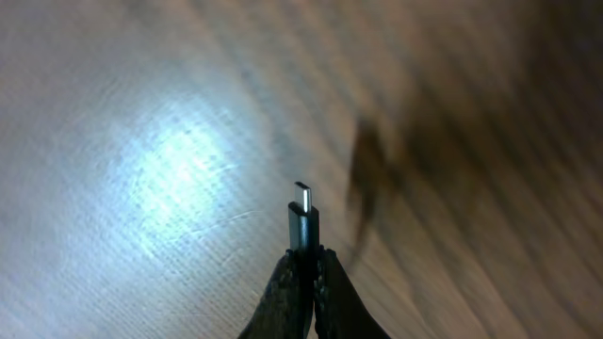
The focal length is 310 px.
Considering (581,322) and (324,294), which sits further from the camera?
(581,322)

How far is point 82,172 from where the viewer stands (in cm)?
13.7

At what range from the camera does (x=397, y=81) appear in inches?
4.40

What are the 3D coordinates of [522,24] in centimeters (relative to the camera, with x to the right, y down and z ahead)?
(7.6, -4.8, 10.2)

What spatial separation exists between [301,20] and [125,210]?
0.114m

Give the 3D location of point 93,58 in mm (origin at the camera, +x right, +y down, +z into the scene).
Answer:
(-82, -44, 121)

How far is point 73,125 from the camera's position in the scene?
0.427ft

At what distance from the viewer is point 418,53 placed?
0.355ft

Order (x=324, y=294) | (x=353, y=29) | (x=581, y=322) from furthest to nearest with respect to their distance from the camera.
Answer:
(x=581, y=322) > (x=353, y=29) > (x=324, y=294)

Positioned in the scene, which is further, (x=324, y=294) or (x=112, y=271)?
(x=112, y=271)

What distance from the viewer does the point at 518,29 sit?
0.103 meters

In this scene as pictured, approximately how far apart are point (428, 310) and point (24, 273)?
205 mm

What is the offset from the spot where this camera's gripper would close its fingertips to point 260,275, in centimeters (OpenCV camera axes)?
(-1.8, 1.6, 5.0)

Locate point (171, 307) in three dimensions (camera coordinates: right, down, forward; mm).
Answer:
(-65, 72, 156)

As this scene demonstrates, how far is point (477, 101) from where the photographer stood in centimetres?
11.1

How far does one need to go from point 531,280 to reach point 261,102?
0.452ft

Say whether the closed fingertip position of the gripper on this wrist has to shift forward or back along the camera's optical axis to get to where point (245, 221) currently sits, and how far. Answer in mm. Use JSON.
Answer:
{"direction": "forward", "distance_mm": 42}

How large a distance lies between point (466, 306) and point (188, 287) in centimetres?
13.2

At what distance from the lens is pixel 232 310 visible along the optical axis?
0.153 meters

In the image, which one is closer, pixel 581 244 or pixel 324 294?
pixel 324 294

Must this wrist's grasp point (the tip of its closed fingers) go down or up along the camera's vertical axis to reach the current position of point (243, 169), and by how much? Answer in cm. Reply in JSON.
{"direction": "up", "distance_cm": 3.4}

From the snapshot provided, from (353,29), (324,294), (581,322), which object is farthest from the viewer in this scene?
(581,322)

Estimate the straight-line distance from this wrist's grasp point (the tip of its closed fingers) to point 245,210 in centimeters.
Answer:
4.9

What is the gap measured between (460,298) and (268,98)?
0.401 feet

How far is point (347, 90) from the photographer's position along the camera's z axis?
11.5 cm

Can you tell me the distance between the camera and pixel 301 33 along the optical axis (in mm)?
110
